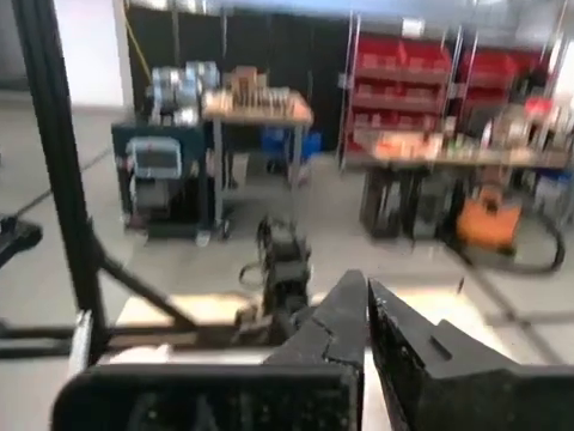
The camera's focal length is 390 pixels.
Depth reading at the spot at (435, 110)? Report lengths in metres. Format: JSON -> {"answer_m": 4.31}
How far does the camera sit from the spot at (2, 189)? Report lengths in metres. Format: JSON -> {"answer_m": 3.64}
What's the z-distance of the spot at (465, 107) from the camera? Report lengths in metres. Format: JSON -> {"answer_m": 4.23}
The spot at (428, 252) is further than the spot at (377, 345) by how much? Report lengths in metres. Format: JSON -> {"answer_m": 2.88}
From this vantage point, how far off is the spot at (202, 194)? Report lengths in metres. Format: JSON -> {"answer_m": 2.89}
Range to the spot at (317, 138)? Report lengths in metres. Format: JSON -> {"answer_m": 4.09}
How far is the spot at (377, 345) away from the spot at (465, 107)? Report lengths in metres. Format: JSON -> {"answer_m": 4.78}
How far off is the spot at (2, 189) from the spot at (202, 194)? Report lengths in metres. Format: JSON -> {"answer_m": 2.03}
